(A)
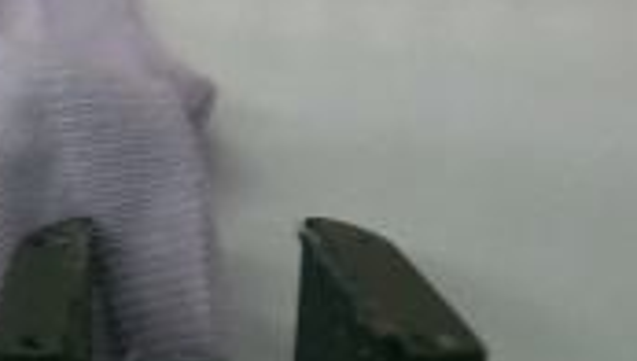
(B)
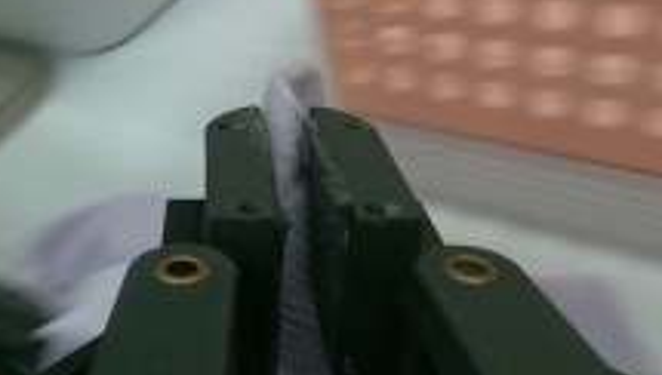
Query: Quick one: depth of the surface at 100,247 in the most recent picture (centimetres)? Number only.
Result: 20.7
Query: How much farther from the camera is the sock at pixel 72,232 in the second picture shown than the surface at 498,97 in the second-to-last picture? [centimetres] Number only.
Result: 6.9
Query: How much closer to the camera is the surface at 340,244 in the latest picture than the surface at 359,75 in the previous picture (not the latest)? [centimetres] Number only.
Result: 6.7
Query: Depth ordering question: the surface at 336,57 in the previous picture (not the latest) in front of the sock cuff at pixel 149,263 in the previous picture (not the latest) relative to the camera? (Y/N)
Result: N
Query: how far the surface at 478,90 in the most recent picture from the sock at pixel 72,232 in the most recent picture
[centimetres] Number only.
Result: 13.7
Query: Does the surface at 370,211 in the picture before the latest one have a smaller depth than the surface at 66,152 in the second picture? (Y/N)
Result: Y
